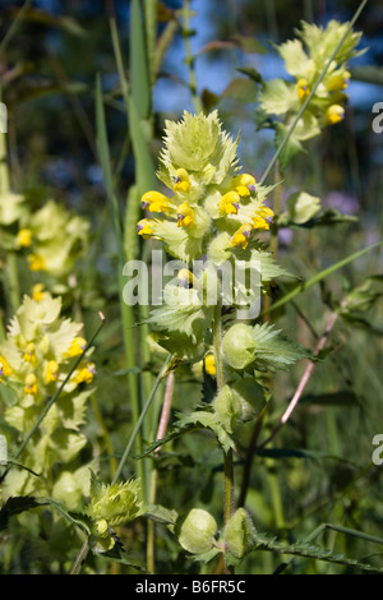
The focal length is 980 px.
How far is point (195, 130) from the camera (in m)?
0.29
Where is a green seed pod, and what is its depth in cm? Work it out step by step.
Location: (239, 534)
Opposite edges: (239, 558), (241, 508)
Span in pixels = √((241 − 239)² + (558 − 508)²) = 50 px
Real span ≈ 1.5 cm
Depth = focal length × real span / span in pixels = 980 × 1.5 / 50 = 29.4 cm
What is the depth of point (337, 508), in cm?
43.9
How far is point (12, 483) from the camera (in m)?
0.34
